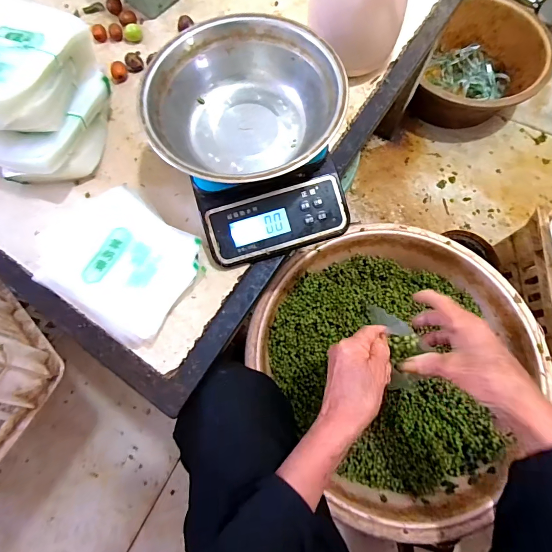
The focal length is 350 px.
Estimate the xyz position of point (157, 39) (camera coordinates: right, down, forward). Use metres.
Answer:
(-0.167, -0.337, 0.471)

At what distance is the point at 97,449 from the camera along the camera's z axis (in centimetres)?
75.3

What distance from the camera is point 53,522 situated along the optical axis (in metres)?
0.705

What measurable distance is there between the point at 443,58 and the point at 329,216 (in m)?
0.923

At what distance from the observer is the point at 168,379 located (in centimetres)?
35.2

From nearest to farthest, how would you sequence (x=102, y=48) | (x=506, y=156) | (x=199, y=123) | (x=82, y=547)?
1. (x=199, y=123)
2. (x=102, y=48)
3. (x=82, y=547)
4. (x=506, y=156)

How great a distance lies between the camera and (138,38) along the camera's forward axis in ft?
1.561

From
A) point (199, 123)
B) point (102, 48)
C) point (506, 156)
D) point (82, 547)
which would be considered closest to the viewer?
point (199, 123)

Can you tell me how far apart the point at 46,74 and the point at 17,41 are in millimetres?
50

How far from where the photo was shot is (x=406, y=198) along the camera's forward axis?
88.8cm

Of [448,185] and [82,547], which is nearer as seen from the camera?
[82,547]

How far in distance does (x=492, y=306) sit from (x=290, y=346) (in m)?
0.294

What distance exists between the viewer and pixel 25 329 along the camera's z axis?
41.2 cm

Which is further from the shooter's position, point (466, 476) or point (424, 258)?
point (424, 258)

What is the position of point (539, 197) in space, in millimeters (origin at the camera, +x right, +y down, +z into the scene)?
(652, -200, 875)

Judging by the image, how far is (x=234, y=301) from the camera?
0.375 m

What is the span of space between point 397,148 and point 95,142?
77.5cm

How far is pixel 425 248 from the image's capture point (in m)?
0.526

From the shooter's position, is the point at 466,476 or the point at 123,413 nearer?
the point at 466,476

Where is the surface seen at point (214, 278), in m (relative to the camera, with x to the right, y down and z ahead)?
(-0.067, 0.000, 0.381)

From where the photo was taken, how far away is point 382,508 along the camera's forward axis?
44.7 centimetres

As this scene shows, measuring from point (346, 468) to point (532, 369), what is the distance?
0.275 meters

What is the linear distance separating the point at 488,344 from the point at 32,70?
48.9cm
